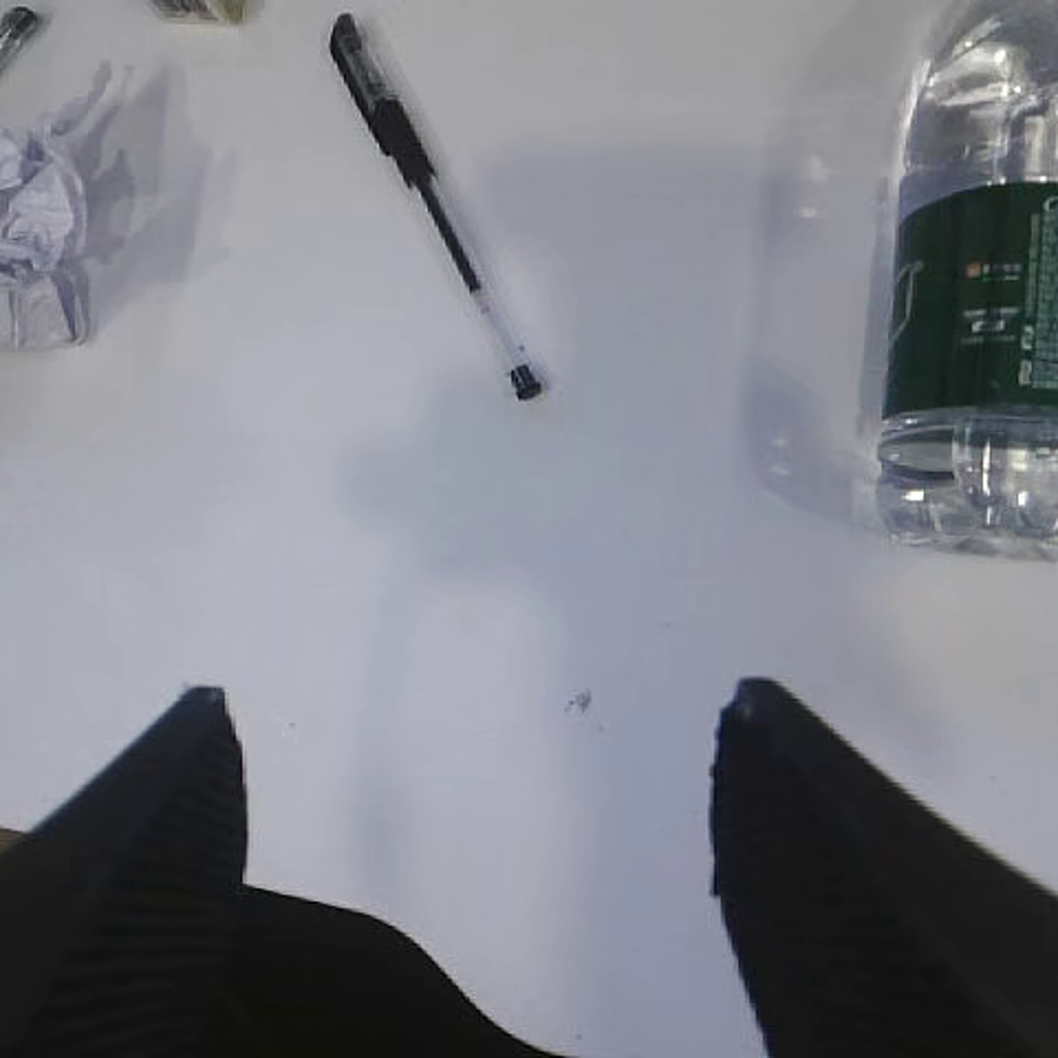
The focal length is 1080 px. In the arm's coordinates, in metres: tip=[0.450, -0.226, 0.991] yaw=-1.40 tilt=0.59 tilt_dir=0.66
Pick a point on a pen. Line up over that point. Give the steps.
Pen: pixel (380, 109)
Where the gripper would land: (667, 633)
Gap right in the picture ≈ -0.091 m
Gap up in the picture ≈ 0.174 m
Picture right, in the arm's axes = (cos(yaw), sin(yaw)) = (cos(-1.40), sin(-1.40)) = (0.170, -0.985)
Picture up, in the arm's axes = (-sin(yaw), cos(yaw)) = (0.985, 0.170)
Move = gap right × picture right + gap up × picture up = -0.091 × (0.170, -0.985) + 0.174 × (0.985, 0.170) = (0.156, 0.119) m
New position = tip + move = (0.450, -0.226) + (0.156, 0.119) = (0.606, -0.107) m
Distance to move = √(0.156² + 0.119²) = 0.196 m
Lined up before the move (within 0.02 m)? 0.196 ≥ 0.02, so no
